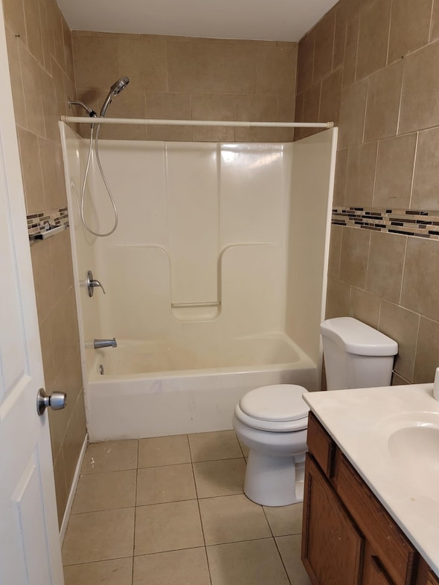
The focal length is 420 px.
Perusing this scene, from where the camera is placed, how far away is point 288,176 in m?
2.99

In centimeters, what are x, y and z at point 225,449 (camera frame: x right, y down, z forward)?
(3, 90, 238)

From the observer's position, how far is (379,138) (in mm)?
1846

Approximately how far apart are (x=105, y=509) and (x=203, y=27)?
275cm

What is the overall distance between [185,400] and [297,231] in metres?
1.35

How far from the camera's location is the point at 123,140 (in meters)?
2.81

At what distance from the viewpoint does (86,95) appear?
108 inches

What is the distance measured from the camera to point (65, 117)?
2.11 metres

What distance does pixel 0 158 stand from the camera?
0.84 metres

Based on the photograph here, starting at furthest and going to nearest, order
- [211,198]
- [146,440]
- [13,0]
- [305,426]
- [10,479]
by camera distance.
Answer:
[211,198]
[146,440]
[305,426]
[13,0]
[10,479]

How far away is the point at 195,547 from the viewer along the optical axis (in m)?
1.73

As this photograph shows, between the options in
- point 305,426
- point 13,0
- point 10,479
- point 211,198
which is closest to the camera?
point 10,479

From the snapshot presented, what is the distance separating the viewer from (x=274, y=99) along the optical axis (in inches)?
115

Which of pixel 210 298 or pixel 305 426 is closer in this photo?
pixel 305 426

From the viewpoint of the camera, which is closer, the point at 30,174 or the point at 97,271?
the point at 30,174

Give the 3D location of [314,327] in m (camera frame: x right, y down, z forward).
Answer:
(0.60, 0.22, 2.62)

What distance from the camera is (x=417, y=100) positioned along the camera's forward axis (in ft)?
5.21

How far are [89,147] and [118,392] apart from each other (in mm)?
1564

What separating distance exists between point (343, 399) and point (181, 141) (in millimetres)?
2186

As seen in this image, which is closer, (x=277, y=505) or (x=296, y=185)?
(x=277, y=505)

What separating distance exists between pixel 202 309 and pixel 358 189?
151 centimetres

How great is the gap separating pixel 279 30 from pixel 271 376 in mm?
2157

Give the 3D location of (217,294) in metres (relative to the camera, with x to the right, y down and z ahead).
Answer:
(-0.01, 0.01, 3.13)
